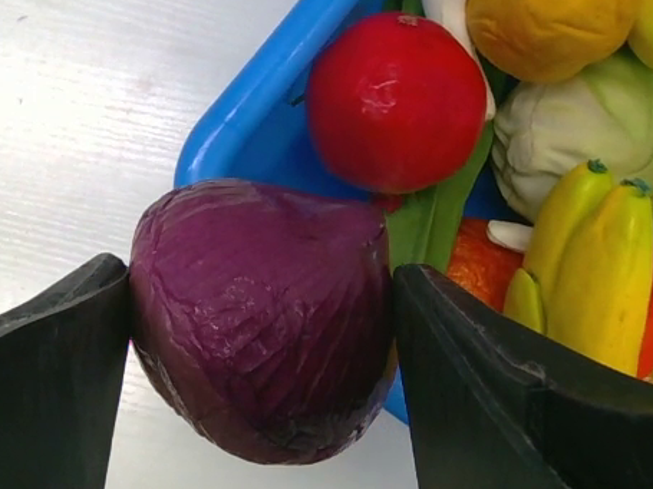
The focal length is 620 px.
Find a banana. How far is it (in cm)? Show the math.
Pixel: (597, 304)
Edge pixels: (560, 264), (650, 281)
Span in the image = sqrt((650 - 560)^2 + (281 - 264)^2) = 92 px
True span: about 3.3 cm
Depth = focal length * true span / span in the image = 620 * 3.3 / 92 = 22.2 cm
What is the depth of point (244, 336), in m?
0.115
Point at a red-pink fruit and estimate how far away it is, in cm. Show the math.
Pixel: (393, 96)
Edge pixels: (326, 166), (462, 47)
Span in the image = sqrt((462 - 326)^2 + (166 - 47)^2) = 181 px
True span: about 7.0 cm
Depth = focal length * true span / span in the image = 620 * 7.0 / 181 = 24.0 cm
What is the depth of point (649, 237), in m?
0.212
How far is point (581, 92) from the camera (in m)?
0.260
